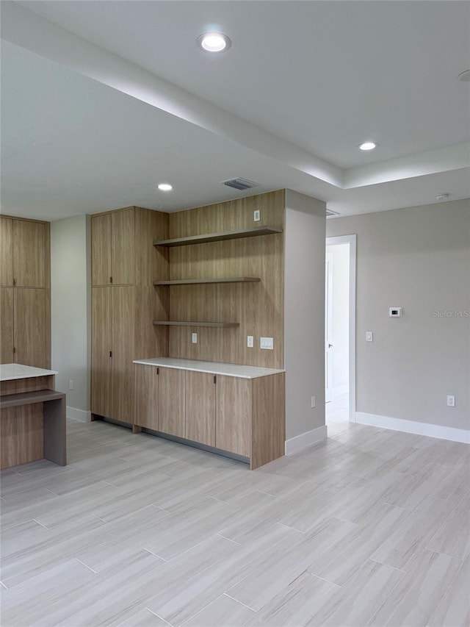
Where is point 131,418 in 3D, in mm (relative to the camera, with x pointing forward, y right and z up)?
(4973, -1189, -1210)

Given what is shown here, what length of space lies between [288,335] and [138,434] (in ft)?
6.92

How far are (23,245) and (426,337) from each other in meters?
5.19

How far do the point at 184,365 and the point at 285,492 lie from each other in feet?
5.49

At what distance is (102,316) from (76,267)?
817 mm

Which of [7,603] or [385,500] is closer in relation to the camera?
[7,603]

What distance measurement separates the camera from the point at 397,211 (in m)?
5.12

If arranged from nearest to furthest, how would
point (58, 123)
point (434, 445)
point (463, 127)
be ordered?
point (58, 123) → point (463, 127) → point (434, 445)

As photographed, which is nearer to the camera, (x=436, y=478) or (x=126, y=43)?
(x=126, y=43)

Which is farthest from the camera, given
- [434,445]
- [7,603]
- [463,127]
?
[434,445]

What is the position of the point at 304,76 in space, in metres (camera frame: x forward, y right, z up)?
(2.51, 0.40, 1.38)

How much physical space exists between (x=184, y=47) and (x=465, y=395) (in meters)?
4.25

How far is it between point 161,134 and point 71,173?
1295 mm

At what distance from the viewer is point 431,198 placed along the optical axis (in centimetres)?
463

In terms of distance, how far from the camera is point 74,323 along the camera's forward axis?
5691 mm

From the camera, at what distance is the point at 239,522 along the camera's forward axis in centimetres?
291

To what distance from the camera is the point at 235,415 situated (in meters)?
3.89

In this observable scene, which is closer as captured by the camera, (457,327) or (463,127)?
(463,127)

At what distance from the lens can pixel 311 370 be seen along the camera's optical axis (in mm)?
4574

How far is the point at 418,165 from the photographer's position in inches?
150

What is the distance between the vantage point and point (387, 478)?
3.65m

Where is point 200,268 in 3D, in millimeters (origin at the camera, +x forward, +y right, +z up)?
(4953, -392, 514)

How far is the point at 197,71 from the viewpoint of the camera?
2.46 m
